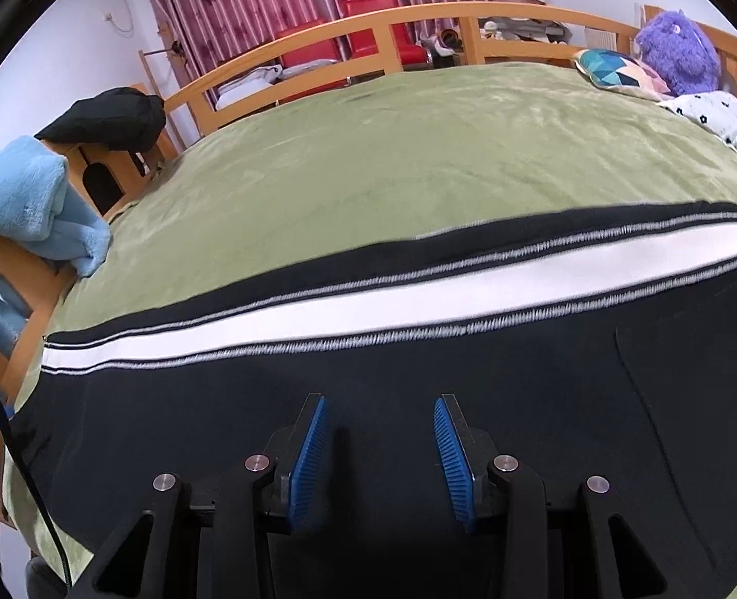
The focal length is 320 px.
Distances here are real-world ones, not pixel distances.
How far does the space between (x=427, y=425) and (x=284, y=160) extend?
1.673 feet

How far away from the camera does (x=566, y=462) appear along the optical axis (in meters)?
0.109

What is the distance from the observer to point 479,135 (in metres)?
0.395

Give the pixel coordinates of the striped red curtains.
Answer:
[251,1]

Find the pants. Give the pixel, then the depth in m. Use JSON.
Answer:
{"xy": [375, 362], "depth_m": 0.172}

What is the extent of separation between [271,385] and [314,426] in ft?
0.302

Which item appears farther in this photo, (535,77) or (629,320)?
(535,77)

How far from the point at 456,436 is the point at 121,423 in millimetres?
263

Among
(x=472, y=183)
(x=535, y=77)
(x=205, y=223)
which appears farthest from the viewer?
(x=535, y=77)

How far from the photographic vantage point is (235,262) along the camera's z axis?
0.318 metres

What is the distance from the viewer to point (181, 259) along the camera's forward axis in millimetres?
375

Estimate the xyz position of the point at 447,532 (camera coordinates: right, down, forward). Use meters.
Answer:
(0.032, 0.097, 0.104)

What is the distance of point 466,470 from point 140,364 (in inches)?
10.93

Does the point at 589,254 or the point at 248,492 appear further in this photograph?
the point at 589,254

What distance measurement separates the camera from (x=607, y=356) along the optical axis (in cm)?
13.3

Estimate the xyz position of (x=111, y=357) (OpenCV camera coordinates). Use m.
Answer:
(-0.270, 0.054, 0.249)

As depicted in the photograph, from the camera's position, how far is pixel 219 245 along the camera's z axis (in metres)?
0.362

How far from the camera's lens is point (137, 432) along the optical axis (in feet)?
0.598

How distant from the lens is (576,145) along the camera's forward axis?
0.332 metres
